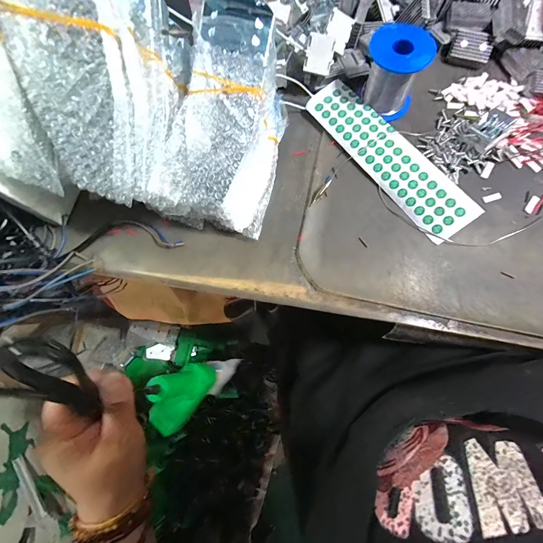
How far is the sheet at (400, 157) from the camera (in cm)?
29.4
